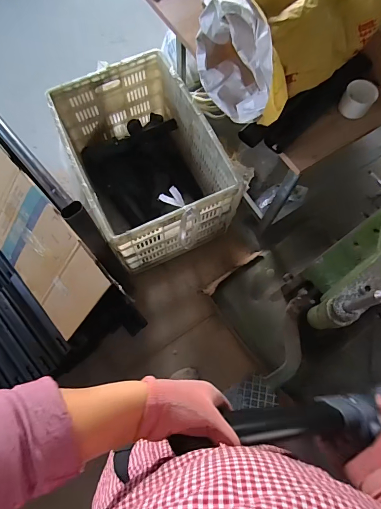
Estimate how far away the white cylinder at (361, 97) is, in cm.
73.1
